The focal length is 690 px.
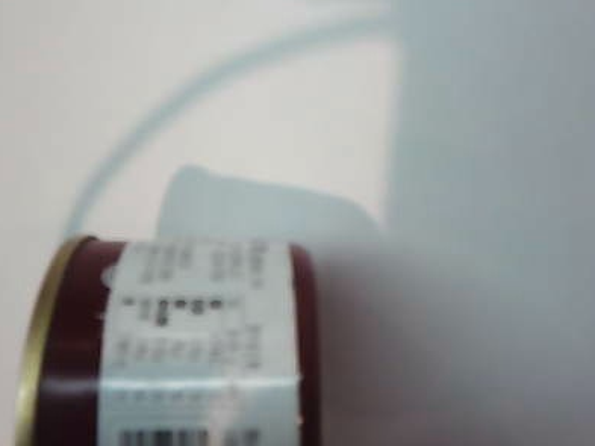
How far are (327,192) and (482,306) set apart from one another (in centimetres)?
3.2

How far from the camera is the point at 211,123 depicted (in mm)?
132

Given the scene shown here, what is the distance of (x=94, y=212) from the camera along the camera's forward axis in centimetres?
15.0

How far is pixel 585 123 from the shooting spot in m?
0.104

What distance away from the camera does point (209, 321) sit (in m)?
0.087

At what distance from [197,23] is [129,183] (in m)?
0.037

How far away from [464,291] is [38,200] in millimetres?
99

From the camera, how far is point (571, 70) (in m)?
0.103

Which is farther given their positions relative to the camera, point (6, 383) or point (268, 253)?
point (6, 383)

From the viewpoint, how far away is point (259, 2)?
0.122 m

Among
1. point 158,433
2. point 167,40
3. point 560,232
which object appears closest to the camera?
point 158,433

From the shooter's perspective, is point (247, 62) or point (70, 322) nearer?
point (70, 322)

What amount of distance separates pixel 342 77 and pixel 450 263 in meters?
0.036

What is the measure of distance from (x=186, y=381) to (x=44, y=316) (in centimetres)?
2.1

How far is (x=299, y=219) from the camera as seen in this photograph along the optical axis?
0.128 meters

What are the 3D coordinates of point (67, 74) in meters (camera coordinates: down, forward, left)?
(-0.032, 0.145, 0.049)

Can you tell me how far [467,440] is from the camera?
123 millimetres

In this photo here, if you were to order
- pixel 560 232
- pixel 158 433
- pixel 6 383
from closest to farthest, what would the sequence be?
pixel 158 433, pixel 560 232, pixel 6 383

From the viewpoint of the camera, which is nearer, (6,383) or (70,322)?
(70,322)

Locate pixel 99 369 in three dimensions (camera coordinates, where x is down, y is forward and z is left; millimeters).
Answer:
(18, 83, 24)

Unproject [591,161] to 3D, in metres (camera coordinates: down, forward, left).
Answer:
(-0.009, 0.105, -0.043)

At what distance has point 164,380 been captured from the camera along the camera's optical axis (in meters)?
0.082
